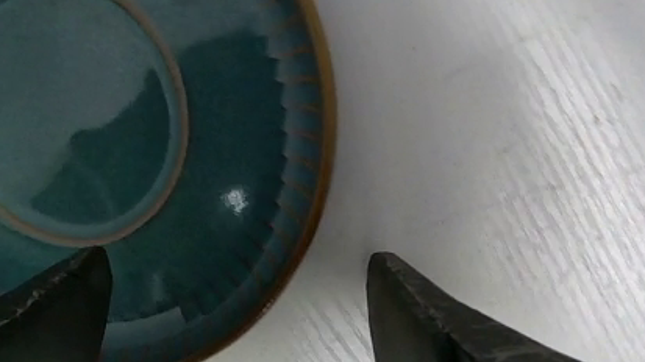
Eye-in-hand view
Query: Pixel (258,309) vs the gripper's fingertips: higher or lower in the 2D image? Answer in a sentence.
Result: In the 2D image, pixel (258,309) appears lower than the gripper's fingertips.
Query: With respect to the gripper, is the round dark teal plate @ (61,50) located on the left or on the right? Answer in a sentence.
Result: Relative to my fingers, the round dark teal plate @ (61,50) is on my left.
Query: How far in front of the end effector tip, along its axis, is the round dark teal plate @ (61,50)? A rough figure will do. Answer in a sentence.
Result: Looking down the gripper's axis, the fingertips are behind the round dark teal plate @ (61,50) by 4 cm.
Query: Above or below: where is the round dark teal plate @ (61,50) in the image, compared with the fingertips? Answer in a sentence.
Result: In the image, the round dark teal plate @ (61,50) is above the fingertips.
